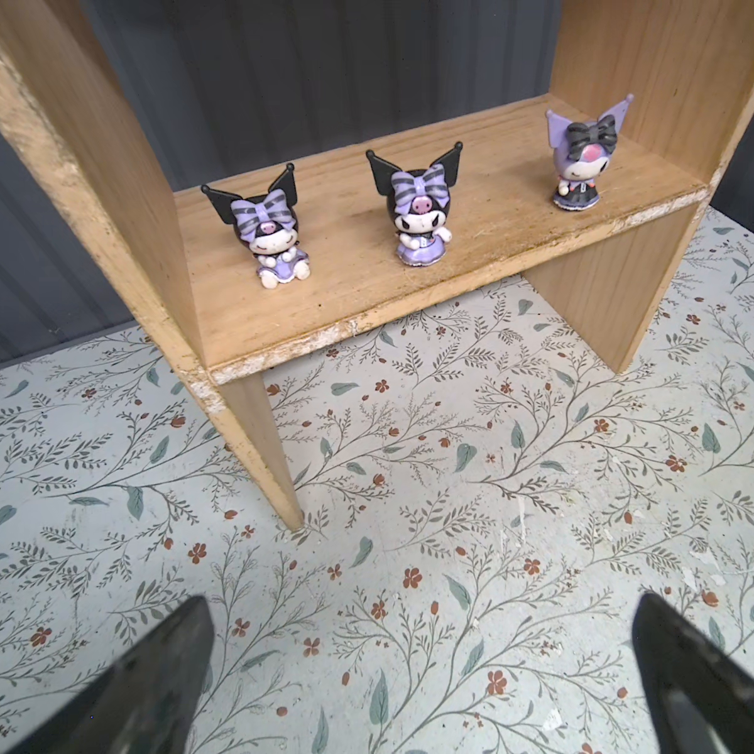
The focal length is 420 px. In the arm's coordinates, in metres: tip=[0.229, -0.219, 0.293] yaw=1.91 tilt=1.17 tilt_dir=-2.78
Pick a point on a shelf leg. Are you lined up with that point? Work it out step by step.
Shelf leg: at (603, 286)
Spot straight below the gripper: (436, 720)
Error right in the picture ≈ 0.192 m
Error up in the picture ≈ 0.344 m
Picture right, in the arm's axes = (cos(yaw), sin(yaw)) = (cos(1.91), sin(1.91)) = (-0.333, 0.943)
Picture up, in the arm's axes = (-sin(yaw), cos(yaw)) = (-0.943, -0.333)
Move = error right × picture right + error up × picture up = 0.192 × (-0.333, 0.943) + 0.344 × (-0.943, -0.333) = (-0.388, 0.067) m
New position = tip + move = (0.229, -0.219) + (-0.388, 0.067) = (-0.159, -0.152) m
Length of the move = √((-0.388)² + 0.067²) = 0.394 m
Lined up (within 0.02 m)? 0.394 ≥ 0.02, so no
